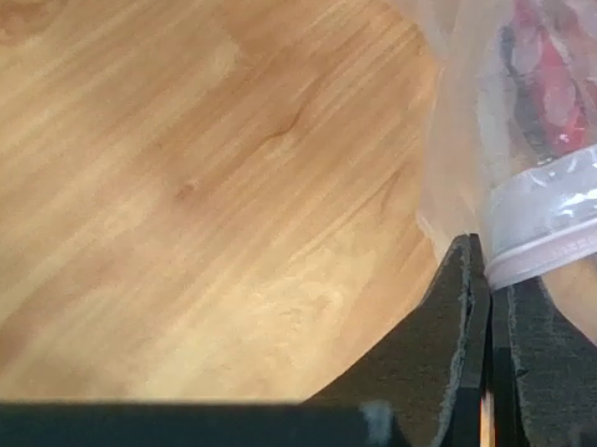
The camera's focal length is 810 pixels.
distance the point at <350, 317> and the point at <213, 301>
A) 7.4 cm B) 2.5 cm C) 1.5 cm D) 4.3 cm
A)
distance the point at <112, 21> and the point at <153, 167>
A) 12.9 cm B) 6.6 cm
B)
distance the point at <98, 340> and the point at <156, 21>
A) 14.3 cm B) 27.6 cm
A)
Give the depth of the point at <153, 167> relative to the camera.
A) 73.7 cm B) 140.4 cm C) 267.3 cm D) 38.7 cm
D)
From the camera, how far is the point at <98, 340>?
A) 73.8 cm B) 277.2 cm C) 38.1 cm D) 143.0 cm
C)
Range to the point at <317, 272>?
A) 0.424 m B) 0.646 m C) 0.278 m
A)
